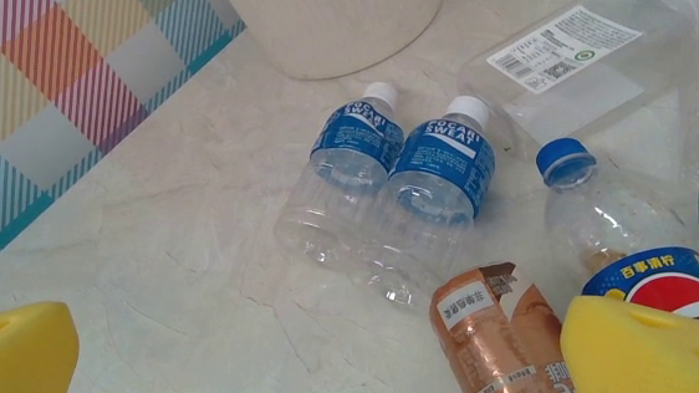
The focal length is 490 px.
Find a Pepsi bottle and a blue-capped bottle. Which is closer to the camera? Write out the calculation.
Pepsi bottle: at (652, 276), depth ≈ 21.6 cm
Blue-capped bottle: at (571, 171), depth ≈ 29.6 cm
Comparison: 21.6 < 29.6
Answer: Pepsi bottle
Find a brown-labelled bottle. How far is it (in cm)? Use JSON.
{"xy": [496, 338], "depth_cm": 22.4}
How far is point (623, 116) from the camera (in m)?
0.35
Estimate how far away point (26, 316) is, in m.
0.08
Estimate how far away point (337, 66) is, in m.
0.52
